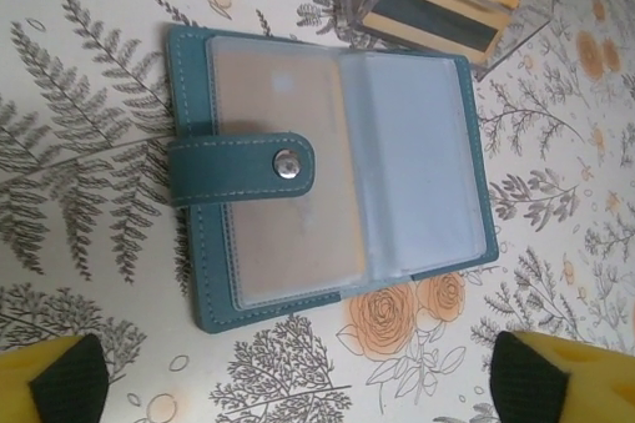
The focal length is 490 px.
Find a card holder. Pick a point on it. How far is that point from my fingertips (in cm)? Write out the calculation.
Where the fingertips would meet: at (297, 355), depth ≈ 9.4 cm
Card holder: at (329, 182), depth ≈ 18.6 cm
Forward = object depth - fingertip depth = 18.6 - 9.4 = 9.2 cm
Right of the fingertips ≈ 1.4 cm
Down from the fingertips ≈ -3.3 cm
Distance = sqrt(forward^2 + right^2 + down^2) = sqrt(9.2^2 + 1.4^2 + (-3.3)^2) = 9.9 cm
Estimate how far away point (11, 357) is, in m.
0.080
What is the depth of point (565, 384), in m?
0.069
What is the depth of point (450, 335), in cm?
22.5
